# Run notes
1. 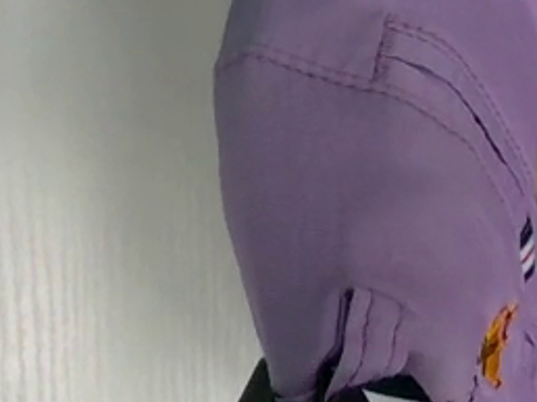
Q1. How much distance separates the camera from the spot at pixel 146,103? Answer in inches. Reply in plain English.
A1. 11.6 inches.

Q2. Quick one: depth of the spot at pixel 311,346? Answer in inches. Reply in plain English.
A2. I'd estimate 5.3 inches.

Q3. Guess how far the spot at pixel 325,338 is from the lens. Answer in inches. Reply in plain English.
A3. Around 5.4 inches.

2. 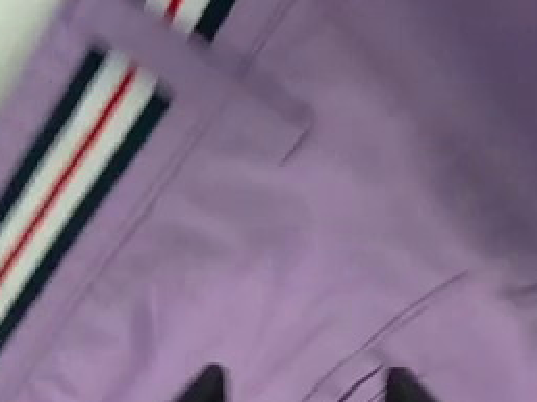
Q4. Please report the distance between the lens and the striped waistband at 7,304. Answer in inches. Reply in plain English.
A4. Looks like 8.3 inches.

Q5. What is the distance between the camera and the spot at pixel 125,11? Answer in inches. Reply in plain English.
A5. I'd say 6.8 inches.

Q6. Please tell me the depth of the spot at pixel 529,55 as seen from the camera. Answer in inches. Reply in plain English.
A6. 6.5 inches, roughly.

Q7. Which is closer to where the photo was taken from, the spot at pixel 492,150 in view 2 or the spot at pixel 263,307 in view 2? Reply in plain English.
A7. The spot at pixel 492,150 in view 2 is nearer.

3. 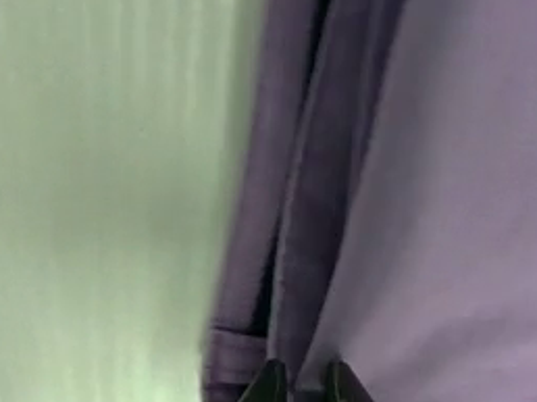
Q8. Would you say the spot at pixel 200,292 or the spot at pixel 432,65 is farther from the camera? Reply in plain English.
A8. The more distant is the spot at pixel 200,292.

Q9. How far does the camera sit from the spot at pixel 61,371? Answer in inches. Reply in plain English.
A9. Close to 7.5 inches.

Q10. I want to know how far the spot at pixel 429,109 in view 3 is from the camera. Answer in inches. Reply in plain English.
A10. The camera is 6.4 inches from the spot at pixel 429,109 in view 3.

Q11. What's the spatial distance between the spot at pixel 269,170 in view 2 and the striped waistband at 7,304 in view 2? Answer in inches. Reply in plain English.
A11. My estimate is 3.1 inches.

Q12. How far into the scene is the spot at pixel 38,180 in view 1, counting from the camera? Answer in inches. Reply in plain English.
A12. 11.7 inches.

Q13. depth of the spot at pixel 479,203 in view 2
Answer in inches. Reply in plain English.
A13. Somewhere near 7.2 inches.

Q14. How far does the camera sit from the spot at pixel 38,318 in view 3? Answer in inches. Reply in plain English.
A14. The camera is 7.2 inches from the spot at pixel 38,318 in view 3.

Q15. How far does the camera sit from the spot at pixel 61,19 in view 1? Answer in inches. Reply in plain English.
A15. Estimated at 11.6 inches.

